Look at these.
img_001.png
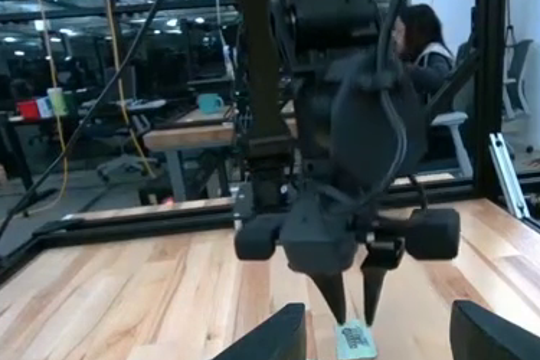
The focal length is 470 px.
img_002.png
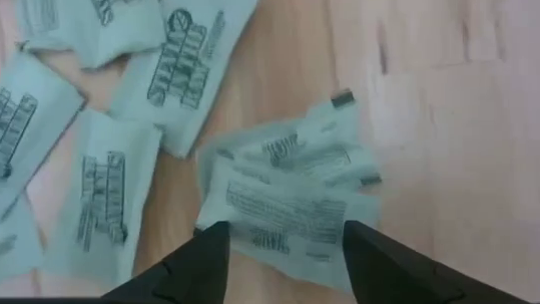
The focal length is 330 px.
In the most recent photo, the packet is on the left.
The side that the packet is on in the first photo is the right.
